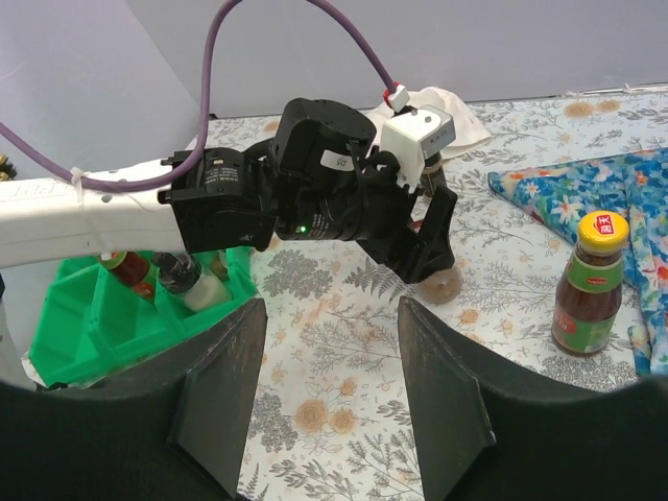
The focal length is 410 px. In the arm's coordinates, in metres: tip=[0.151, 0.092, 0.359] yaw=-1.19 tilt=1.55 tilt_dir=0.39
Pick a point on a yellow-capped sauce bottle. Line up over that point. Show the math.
Yellow-capped sauce bottle: at (588, 303)
Spot straight below the gripper: (457, 482)
Gap right in the picture ~ 0.146 m
Gap up in the picture ~ 0.112 m
Picture right, in the arm's axes = (cos(yaw), sin(yaw)) = (cos(-1.19), sin(-1.19)) = (0.372, -0.928)
Picture up, in the arm's axes = (-sin(yaw), cos(yaw)) = (0.928, 0.372)
Move = gap right * picture right + gap up * picture up = 0.146 * (0.372, -0.928) + 0.112 * (0.928, 0.372) = (0.158, -0.094) m
Goal = tip + move = (0.151, 0.092) + (0.158, -0.094) = (0.309, -0.002) m
Distance to move = sqrt(0.158**2 + (-0.094)**2) = 0.184 m
Lined up before moving (within 0.02 m)? 0.184 >= 0.02, so no
